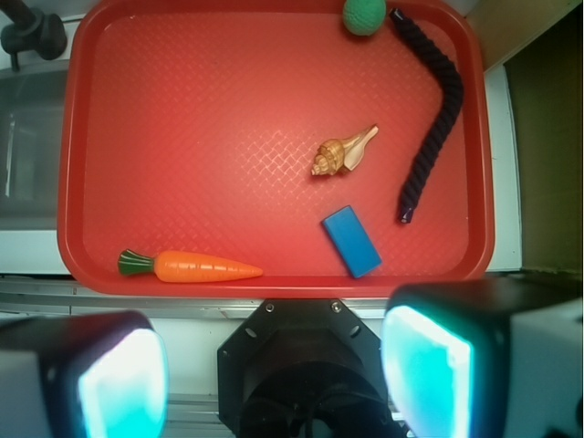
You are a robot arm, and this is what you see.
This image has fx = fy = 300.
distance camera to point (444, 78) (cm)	29.2
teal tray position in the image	can't see any teal tray
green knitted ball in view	yes
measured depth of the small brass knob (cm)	no small brass knob in this image
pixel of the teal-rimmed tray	not in this picture
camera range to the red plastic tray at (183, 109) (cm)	29.1
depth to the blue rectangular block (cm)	27.8
